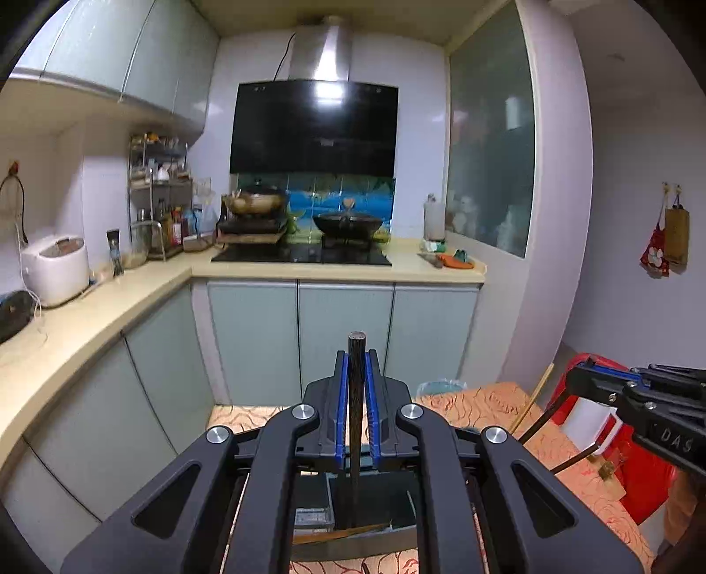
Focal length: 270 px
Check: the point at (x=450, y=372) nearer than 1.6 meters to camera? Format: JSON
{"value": true}

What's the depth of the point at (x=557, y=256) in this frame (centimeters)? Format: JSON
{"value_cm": 74.5}

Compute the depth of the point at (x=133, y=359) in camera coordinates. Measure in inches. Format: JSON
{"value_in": 21.9}

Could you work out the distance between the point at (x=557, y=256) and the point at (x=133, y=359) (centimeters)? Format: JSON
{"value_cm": 137.5}

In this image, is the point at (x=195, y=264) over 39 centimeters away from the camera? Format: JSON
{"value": true}

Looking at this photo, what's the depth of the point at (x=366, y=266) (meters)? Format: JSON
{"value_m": 1.051}

